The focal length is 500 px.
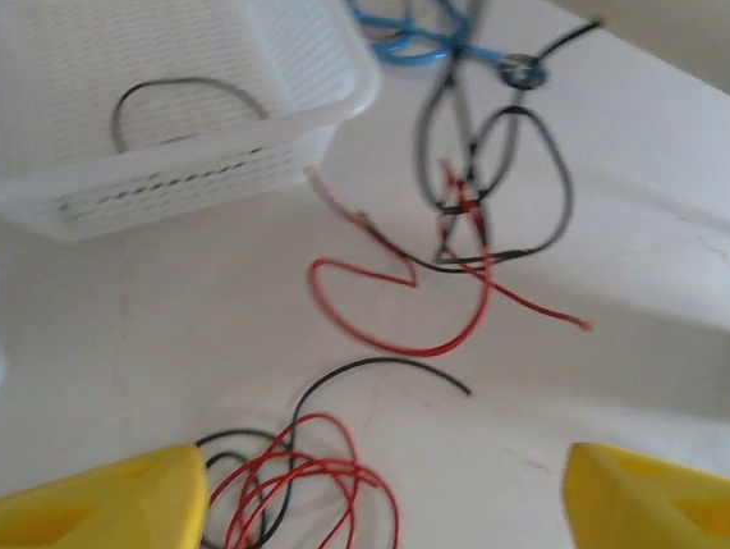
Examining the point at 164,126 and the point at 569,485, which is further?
the point at 164,126

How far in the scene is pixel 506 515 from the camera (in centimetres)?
29.1

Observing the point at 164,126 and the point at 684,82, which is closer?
the point at 164,126

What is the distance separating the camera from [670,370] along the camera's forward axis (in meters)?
0.34

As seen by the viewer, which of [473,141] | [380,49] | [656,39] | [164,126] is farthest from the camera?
[656,39]

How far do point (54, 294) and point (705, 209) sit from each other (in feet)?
1.65

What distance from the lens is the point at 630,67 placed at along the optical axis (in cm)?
49.4

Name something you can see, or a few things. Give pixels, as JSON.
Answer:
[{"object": "light-blue cable", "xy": [400, 35]}, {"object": "black cable", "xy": [371, 360]}]

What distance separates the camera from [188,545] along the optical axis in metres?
0.09

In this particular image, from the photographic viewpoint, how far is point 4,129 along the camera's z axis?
36.0cm

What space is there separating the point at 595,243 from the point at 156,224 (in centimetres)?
33.1

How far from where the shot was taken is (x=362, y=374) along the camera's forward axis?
325 millimetres

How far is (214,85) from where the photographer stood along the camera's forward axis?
0.43 m

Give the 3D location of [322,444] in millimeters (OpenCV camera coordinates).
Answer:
(-25, 103, 302)

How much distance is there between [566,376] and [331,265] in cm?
17.9

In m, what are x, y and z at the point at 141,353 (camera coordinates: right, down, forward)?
(-0.142, 0.050, 0.320)

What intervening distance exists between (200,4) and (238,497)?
432mm

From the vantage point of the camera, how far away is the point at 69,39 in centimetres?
43.9
